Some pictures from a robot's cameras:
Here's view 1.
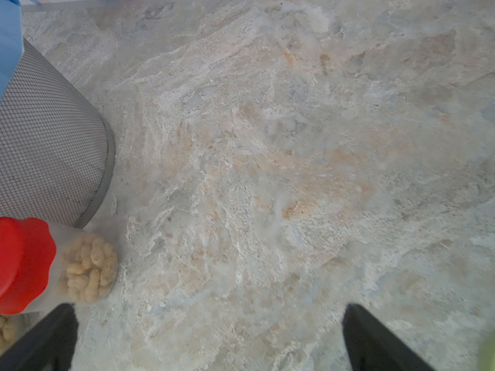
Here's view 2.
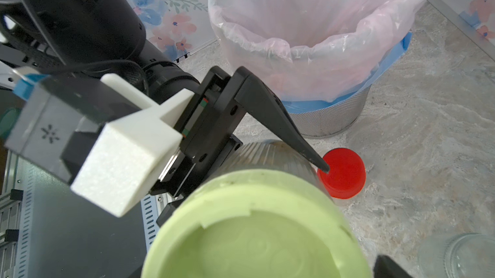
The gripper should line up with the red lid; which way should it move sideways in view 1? left
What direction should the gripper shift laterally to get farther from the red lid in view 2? left
